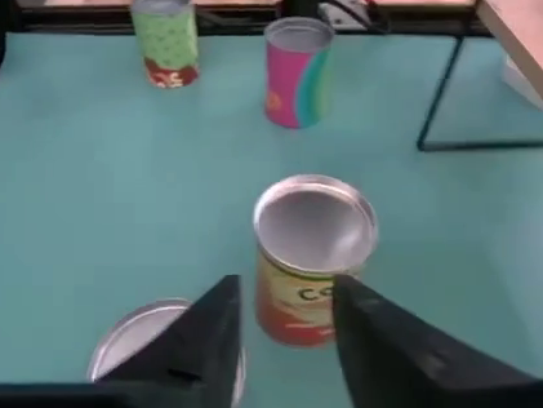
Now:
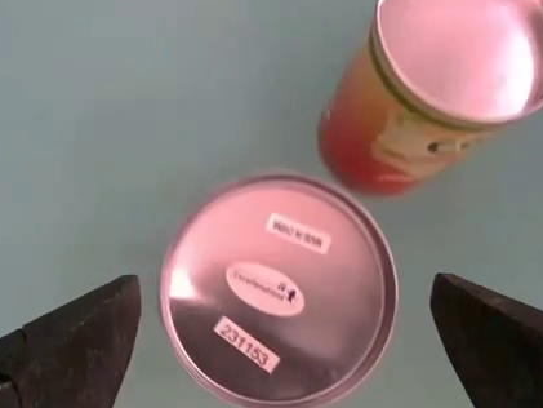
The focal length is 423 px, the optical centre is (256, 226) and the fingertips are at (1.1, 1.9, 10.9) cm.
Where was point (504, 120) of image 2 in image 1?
[348, 267]
